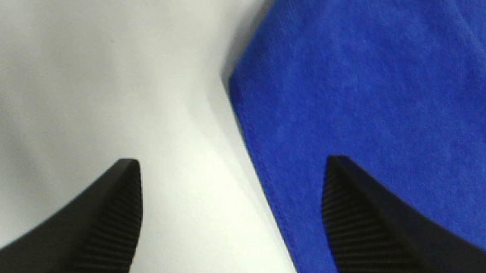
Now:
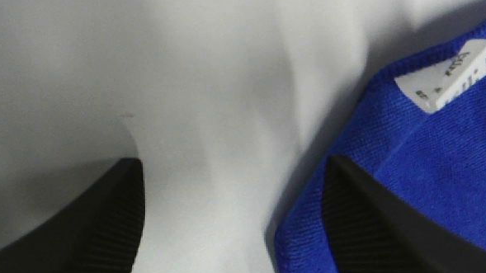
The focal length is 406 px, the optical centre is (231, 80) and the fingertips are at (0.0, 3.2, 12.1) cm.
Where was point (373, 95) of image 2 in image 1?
out of view
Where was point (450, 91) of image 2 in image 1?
out of view
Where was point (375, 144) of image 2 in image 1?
out of view
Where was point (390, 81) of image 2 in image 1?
out of view
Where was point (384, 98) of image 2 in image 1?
out of view
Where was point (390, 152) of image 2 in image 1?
[323, 7]
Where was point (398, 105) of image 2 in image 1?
out of view
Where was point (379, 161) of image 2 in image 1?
[313, 13]
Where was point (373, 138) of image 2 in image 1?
out of view
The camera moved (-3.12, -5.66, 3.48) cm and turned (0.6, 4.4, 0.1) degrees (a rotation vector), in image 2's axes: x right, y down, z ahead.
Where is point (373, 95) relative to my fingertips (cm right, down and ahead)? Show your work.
In image 1: out of view, so can't triangulate
Depth ≈ 14.7 cm
Right of the camera = (x − centre x) × depth / focal length = (373 − 231) × 14.7 / 406 = 5.1 cm
Down from the camera = (y − centre y) × depth / focal length = (95 − 80) × 14.7 / 406 = 0.5 cm
From the fingertips = (right, down, depth) − fingertips = (5.1, 0.5, 14.7) − (0.0, 3.2, 12.1) = (5.1, -2.7, 2.6) cm
Between the fingers? no
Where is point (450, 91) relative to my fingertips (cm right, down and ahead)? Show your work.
In image 1: out of view, so can't triangulate
Depth ≈ 12.4 cm
Right of the camera = (x − centre x) × depth / focal length = (450 − 231) × 12.4 / 406 = 6.7 cm
Down from the camera = (y − centre y) × depth / focal length = (91 − 80) × 12.4 / 406 = 0.3 cm
From the fingertips = (right, down, depth) − fingertips = (6.7, 0.3, 12.4) − (0.0, 3.2, 12.1) = (6.7, -2.9, 0.3) cm
Between the fingers? no
